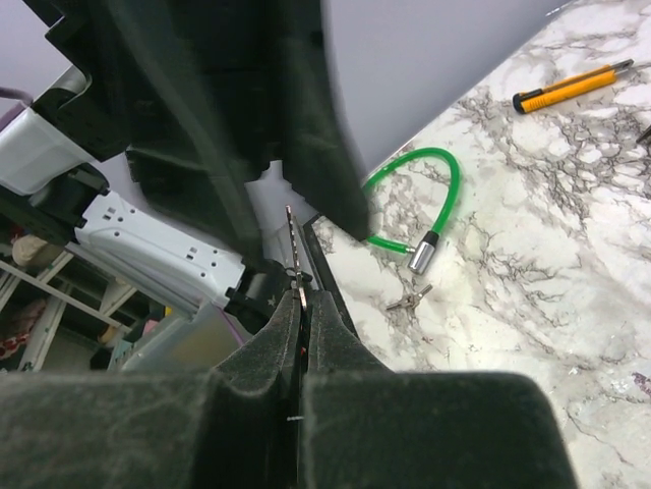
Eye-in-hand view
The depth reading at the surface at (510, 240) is 18.5 inches.
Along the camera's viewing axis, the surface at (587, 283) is 15.2 inches out.
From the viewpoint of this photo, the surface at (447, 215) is 21.2 inches away.
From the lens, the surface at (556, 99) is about 21.4 inches away.
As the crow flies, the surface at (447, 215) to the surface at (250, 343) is 19.1 inches.
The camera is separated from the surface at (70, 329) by 102.1 inches.
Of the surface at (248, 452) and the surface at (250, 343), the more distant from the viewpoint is the surface at (250, 343).
